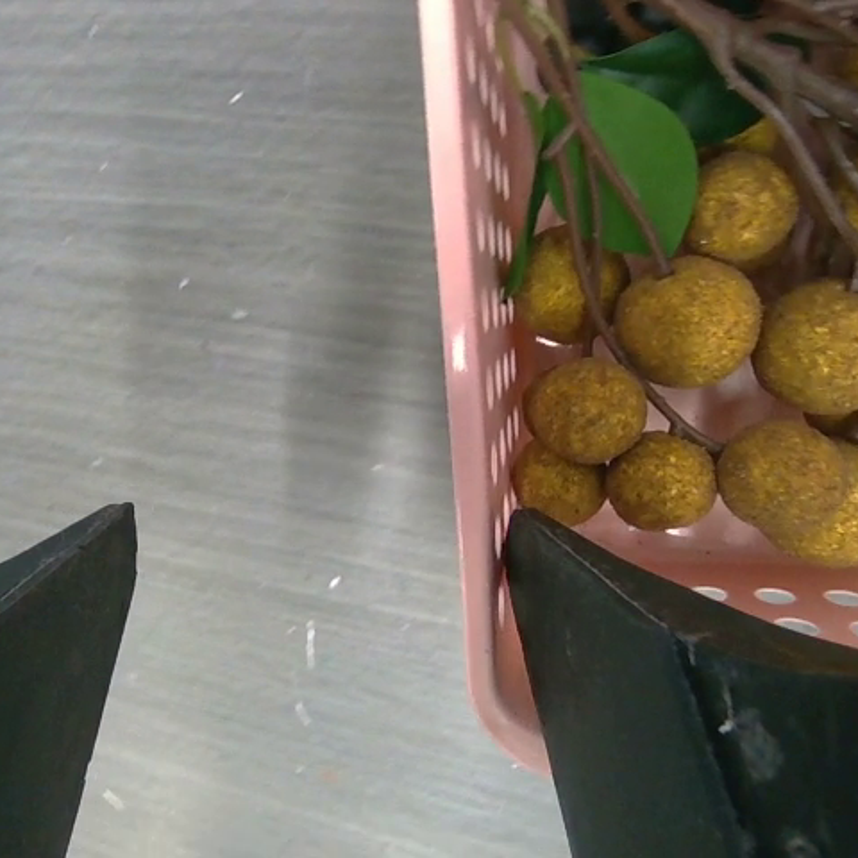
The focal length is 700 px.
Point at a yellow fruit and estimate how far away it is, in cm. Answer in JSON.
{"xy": [689, 322], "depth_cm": 14.3}
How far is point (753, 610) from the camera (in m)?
0.169
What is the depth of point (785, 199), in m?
0.145
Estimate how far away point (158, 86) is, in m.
0.216
